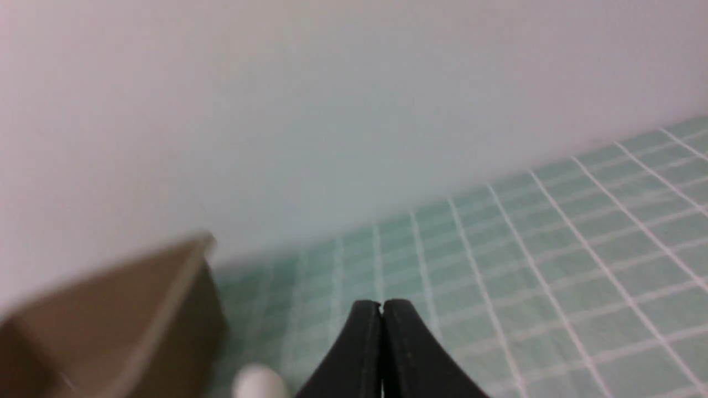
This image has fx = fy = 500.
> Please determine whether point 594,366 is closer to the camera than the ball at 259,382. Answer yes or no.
yes
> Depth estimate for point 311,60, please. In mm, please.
511 millimetres
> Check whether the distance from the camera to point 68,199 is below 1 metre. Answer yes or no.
yes
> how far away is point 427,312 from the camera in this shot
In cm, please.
43.8 centimetres
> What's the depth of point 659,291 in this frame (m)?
0.361 metres
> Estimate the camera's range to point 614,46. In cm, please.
51.9 centimetres
